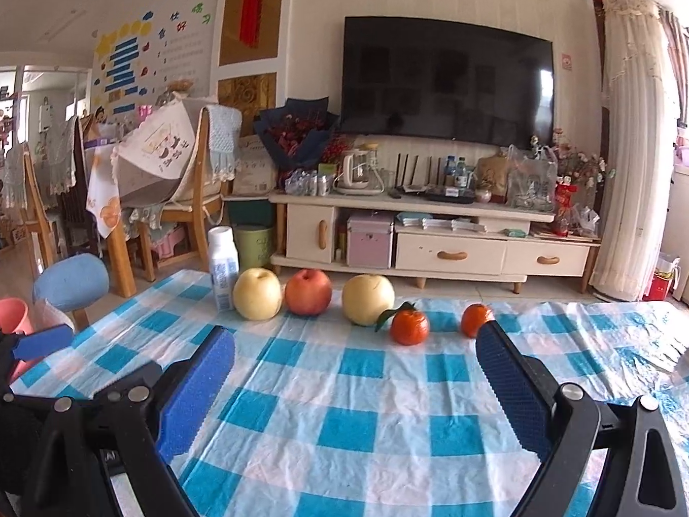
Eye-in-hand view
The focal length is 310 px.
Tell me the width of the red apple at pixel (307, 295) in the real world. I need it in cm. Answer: 7.5 centimetres
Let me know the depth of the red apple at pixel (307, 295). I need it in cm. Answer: 47.4 centimetres
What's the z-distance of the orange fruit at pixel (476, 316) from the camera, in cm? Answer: 43.0 centimetres
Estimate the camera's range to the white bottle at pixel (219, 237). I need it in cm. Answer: 45.8 centimetres
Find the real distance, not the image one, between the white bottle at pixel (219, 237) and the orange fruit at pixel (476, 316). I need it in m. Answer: 0.411 metres
